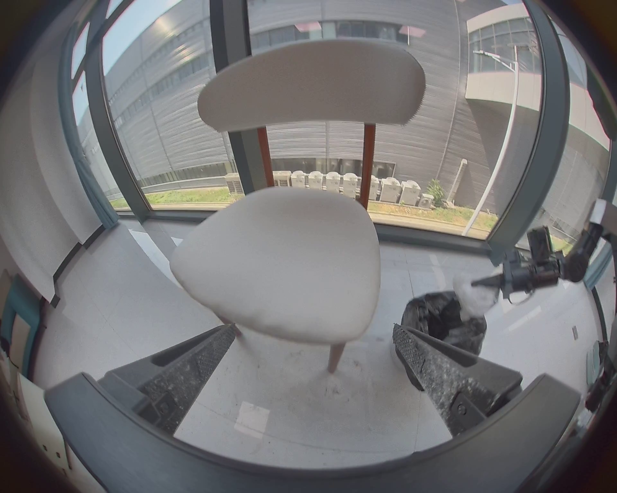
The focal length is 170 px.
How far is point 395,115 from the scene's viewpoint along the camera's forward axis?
22.7 centimetres

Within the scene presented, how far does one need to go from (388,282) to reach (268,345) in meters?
0.57

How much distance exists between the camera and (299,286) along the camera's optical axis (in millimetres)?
227

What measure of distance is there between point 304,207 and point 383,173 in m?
0.59

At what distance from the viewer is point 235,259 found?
0.858 feet

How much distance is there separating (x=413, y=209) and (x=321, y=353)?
0.84 m

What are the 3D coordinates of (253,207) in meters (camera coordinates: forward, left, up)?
(0.378, 0.128, 0.092)

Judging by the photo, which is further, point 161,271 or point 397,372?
point 161,271

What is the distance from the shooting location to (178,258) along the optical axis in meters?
0.27

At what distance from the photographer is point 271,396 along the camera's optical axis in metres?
0.42

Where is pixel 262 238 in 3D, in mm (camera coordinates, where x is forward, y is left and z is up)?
(298, 83, 15)

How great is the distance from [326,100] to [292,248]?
28.8 cm

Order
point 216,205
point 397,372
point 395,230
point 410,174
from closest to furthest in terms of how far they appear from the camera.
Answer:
point 397,372, point 410,174, point 395,230, point 216,205

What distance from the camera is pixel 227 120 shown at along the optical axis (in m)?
0.33

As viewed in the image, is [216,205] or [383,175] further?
[216,205]

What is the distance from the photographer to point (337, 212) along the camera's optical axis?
0.35 m

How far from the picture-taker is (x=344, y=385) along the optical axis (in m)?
0.44

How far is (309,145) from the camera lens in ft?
2.34

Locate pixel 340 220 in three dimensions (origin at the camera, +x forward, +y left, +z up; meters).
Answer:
(0.330, -0.064, 0.053)

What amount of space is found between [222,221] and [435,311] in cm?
59.3

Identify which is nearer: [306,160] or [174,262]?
[174,262]

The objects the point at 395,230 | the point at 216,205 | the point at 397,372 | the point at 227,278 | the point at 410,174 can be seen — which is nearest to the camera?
the point at 227,278

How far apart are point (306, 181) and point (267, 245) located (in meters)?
0.67
